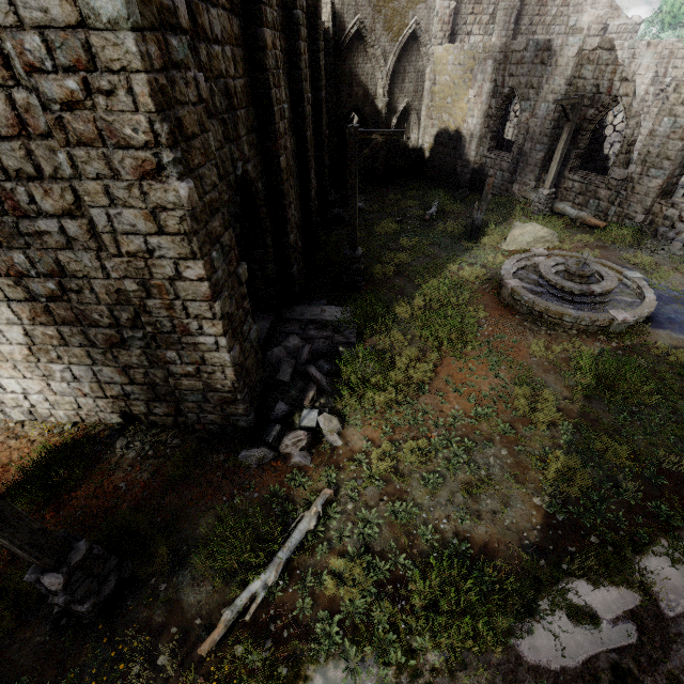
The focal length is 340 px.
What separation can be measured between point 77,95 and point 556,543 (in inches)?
338

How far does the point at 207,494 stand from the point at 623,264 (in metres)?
14.7

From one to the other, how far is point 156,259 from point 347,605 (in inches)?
220

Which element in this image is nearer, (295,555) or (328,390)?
(295,555)

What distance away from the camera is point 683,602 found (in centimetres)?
468

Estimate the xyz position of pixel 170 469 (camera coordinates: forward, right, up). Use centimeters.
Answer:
(659, -331, -246)

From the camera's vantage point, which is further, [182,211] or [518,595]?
[518,595]

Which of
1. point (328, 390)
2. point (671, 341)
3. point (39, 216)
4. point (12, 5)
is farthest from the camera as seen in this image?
point (671, 341)

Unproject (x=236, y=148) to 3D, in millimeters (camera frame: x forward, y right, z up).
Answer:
(6688, -2058, 3793)

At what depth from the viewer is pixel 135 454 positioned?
701 cm

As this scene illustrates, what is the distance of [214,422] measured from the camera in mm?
6938

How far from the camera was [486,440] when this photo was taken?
683cm

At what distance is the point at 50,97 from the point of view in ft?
11.7

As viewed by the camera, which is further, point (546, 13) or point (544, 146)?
point (546, 13)

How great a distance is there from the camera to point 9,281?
5.48 m

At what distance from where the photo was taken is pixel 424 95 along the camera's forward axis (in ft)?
74.6

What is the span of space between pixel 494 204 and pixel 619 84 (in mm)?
6047

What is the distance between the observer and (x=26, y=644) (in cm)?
477

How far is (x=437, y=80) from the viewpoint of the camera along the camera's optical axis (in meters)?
21.8

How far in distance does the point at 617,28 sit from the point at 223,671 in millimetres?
42513

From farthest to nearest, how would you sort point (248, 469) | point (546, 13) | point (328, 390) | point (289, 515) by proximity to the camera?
point (546, 13), point (328, 390), point (248, 469), point (289, 515)

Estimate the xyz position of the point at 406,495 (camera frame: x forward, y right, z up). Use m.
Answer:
(6.08, 1.15, -2.73)

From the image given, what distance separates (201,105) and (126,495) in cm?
660
